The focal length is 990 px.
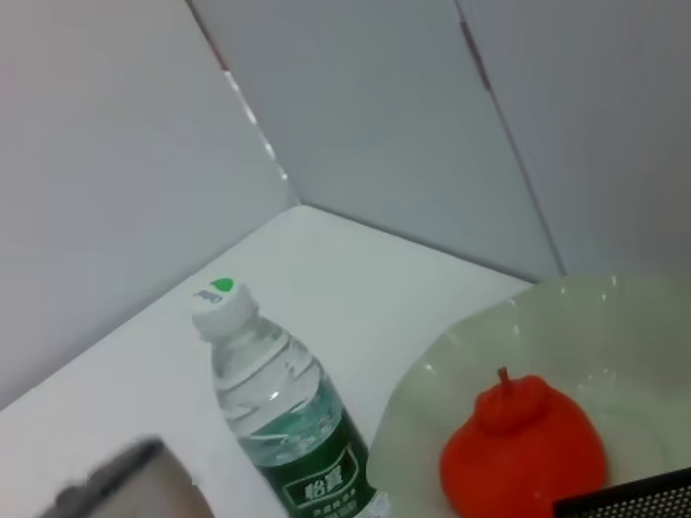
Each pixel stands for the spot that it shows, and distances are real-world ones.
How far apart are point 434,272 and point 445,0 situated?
0.26 m

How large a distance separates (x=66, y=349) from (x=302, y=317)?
0.26 meters

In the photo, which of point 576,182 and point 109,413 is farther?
point 109,413

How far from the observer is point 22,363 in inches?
36.48

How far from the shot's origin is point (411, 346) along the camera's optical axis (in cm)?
71.5

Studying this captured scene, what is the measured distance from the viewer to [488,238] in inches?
28.84

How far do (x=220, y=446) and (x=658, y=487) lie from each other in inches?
15.86

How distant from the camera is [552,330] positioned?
597 mm

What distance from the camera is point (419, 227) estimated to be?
81.9 centimetres

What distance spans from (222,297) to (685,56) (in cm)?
25.2

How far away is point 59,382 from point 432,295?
36.0 cm

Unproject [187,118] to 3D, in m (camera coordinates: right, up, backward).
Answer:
(-0.146, 0.131, -0.940)

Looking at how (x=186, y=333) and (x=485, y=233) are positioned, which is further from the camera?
(x=186, y=333)

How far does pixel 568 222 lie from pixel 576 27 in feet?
0.51

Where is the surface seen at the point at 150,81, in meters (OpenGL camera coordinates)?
(-0.175, 0.161, -0.913)

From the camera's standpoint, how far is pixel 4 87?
0.85 metres

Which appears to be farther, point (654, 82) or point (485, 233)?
point (485, 233)

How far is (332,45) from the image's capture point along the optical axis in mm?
742

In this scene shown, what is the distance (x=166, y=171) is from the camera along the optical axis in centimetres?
94.4

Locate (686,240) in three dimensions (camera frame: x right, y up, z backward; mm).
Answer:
(188, 10, -539)

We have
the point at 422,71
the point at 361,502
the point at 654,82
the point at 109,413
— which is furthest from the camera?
the point at 109,413

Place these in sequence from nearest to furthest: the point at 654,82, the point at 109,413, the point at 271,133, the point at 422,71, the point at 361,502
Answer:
1. the point at 654,82
2. the point at 361,502
3. the point at 422,71
4. the point at 109,413
5. the point at 271,133

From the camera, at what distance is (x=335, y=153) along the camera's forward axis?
0.86 metres
